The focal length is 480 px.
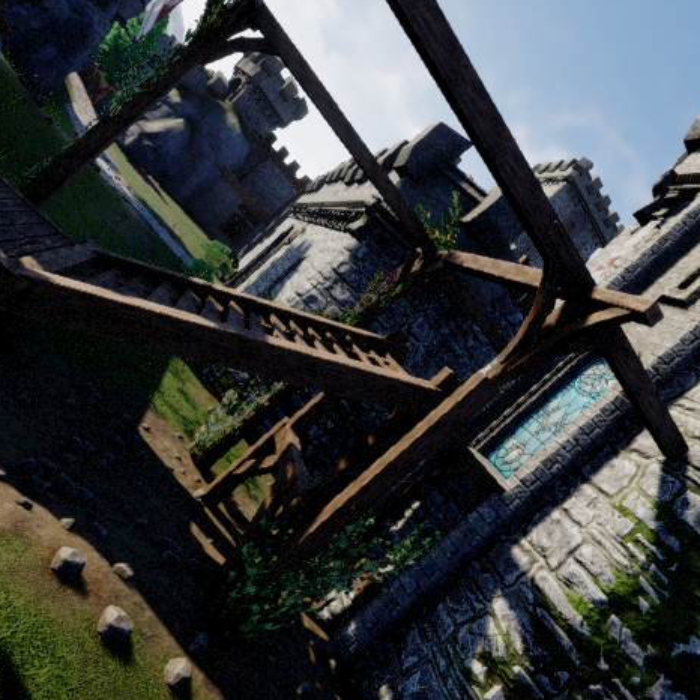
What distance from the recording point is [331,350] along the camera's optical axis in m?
9.19

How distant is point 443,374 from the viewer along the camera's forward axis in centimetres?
761

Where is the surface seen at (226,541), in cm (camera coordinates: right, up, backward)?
(-249, -394, -994)

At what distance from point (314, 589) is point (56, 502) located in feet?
11.1

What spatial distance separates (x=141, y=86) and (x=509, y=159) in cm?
754

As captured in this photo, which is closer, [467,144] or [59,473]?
[59,473]

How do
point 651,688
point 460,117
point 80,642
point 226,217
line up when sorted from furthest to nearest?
point 226,217, point 651,688, point 460,117, point 80,642

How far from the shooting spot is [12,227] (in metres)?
7.39

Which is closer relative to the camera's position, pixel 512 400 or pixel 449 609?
pixel 449 609

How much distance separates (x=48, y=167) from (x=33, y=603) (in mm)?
8242

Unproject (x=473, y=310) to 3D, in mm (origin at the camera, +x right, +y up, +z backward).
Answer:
(3221, 1010, -12145)

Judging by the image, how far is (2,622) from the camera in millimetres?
4059

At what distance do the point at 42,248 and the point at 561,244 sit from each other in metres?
7.33

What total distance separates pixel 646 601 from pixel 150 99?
39.7 feet

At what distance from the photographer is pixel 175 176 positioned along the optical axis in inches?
1955

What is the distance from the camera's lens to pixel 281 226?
145 ft

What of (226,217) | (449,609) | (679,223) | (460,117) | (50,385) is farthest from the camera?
(226,217)

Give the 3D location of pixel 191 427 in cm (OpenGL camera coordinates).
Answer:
(-421, -212, -1341)

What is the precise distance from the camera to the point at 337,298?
53.5 feet

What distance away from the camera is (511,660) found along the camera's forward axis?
693cm

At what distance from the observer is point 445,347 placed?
663 inches

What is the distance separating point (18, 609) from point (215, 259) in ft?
115

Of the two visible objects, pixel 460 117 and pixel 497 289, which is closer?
pixel 460 117
